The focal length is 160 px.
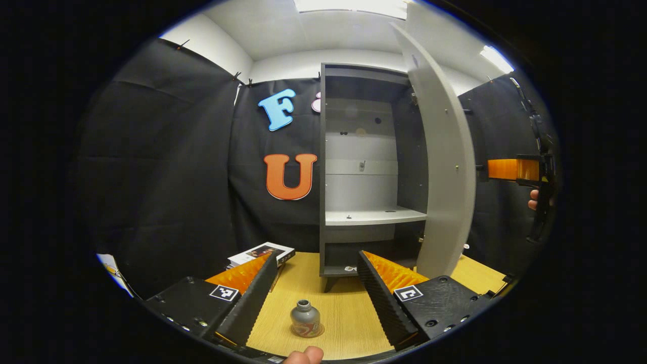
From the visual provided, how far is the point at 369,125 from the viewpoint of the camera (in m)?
0.681

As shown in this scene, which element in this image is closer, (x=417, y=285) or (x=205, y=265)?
(x=417, y=285)

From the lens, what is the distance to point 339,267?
0.455 meters

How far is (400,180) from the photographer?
65.6 centimetres

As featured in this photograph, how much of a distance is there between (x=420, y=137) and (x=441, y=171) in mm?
174

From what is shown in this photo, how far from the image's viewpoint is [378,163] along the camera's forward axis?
0.678 meters

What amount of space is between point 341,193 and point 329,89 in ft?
1.683

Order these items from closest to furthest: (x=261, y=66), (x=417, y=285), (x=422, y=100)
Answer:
1. (x=417, y=285)
2. (x=422, y=100)
3. (x=261, y=66)

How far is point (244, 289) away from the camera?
0.075 m

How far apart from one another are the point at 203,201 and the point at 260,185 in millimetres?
341

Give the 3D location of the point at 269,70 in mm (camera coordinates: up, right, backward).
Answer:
(1140, -463, -1049)

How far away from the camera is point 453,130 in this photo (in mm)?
288

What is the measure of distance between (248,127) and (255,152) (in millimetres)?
201

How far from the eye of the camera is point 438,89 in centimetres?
29.6

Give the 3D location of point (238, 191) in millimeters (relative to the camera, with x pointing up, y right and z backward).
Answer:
(-56, -480, -856)

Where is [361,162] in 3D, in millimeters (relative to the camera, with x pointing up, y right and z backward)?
(105, 176, -681)

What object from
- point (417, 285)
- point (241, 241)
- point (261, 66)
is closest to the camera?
point (417, 285)

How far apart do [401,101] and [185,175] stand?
109.0 cm

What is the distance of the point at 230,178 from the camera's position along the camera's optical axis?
851mm

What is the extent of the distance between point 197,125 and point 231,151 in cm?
28.9

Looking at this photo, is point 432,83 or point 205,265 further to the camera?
point 205,265

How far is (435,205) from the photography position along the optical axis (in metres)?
0.390

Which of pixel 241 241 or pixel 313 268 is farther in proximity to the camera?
pixel 241 241
